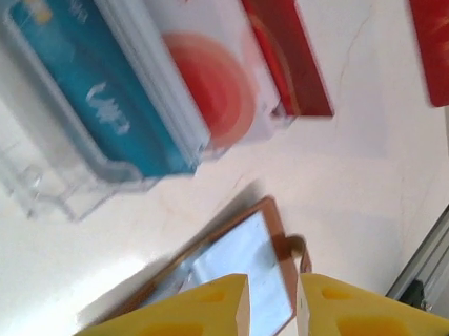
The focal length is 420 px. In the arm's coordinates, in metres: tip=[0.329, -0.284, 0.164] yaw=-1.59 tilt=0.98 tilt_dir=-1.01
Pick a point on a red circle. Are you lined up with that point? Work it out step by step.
Red circle: pixel (198, 57)
Going straight down, the gripper lands at: (22, 225)
Offset right in the image ≈ 0.032 m
Offset up in the image ≈ 0.069 m
Image right, in the arm's axes = (cos(yaw), sin(yaw)) = (cos(-1.59), sin(-1.59)) = (-0.019, -1.000)
Image up, in the arm's axes = (-sin(yaw), cos(yaw)) = (1.000, -0.019)
Move = offset right × image right + offset up × image up = 0.032 × (-0.019, -1.000) + 0.069 × (1.000, -0.019) = (0.068, -0.033) m
Target = tip + move = (0.329, -0.284) + (0.068, -0.033) = (0.397, -0.317) m
Length of the move = √(0.068² + (-0.033)²) = 0.076 m
Lined up (within 0.02 m)? 0.076 ≥ 0.02, so no
